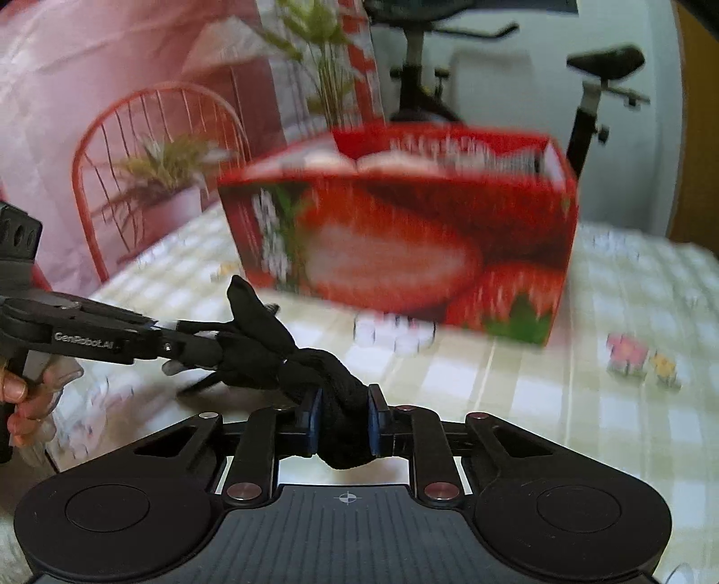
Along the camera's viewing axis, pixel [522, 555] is 3.7 centimetres out.
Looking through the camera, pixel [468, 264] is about 21.9 centimetres away.
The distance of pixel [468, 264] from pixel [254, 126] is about 69.5 centimetres.
